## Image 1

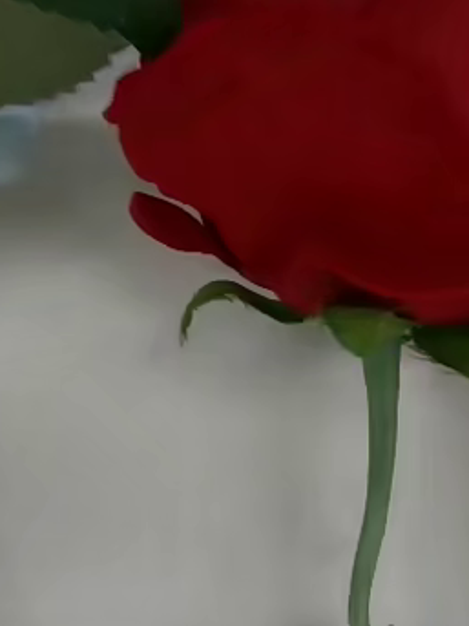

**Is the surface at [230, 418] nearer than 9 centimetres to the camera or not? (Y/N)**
N

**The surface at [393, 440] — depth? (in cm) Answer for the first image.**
17.1 centimetres

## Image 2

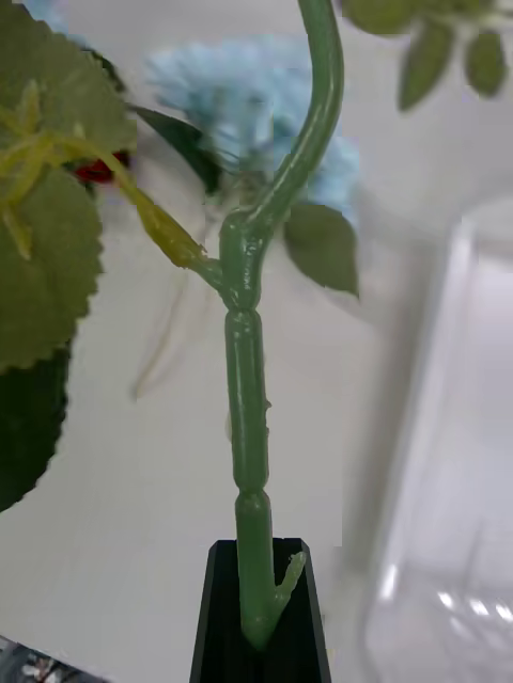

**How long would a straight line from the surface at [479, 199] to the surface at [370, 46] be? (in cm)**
14.7 centimetres

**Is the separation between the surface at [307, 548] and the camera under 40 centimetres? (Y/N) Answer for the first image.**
Y

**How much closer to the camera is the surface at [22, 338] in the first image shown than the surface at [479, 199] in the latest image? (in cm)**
13.2 centimetres

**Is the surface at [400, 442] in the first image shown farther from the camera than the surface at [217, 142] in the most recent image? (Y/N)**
N

